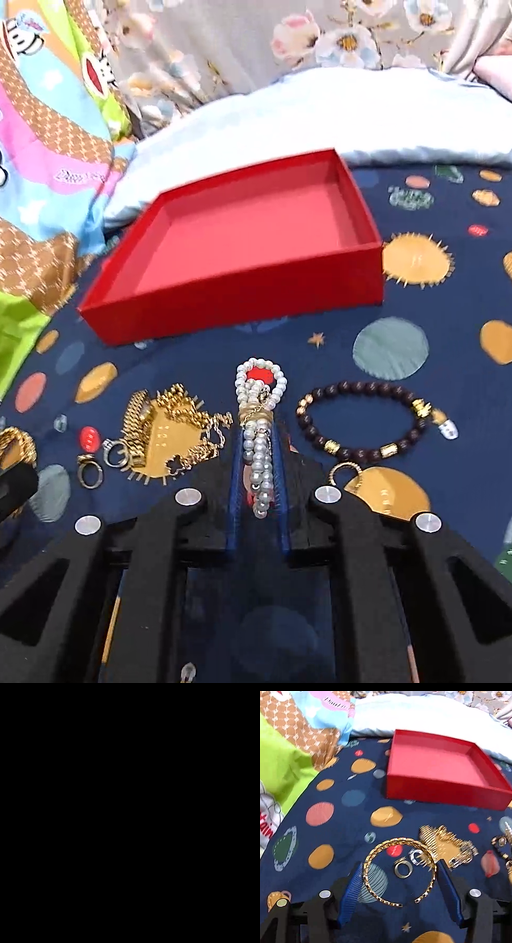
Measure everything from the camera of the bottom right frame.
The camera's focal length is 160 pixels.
**Need depth of the surface at <385, 807> from the camera.**
Its depth is about 0.249 m.

**How far into the scene is the surface at <478, 878>, counting from the camera?**
0.171 m, roughly.

**Is the camera more than 0.2 m away from the surface at <387, 735>? (Y/N)**
Y

**what is distance of the surface at <458, 769> to the camera**
Looks like 0.340 m.

**Ranking the surface at <492, 810> and the surface at <430, 715> by distance from the camera, which comes out farther?**
The more distant is the surface at <430, 715>.

**Q: distance between the surface at <422, 878> and the surface at <478, 878>?**
Best guess: 0.078 m.

**Compute the norm of the vector from the surface at <385, 807> to the surface at <458, 769>.**
Straight line: 0.222 m.

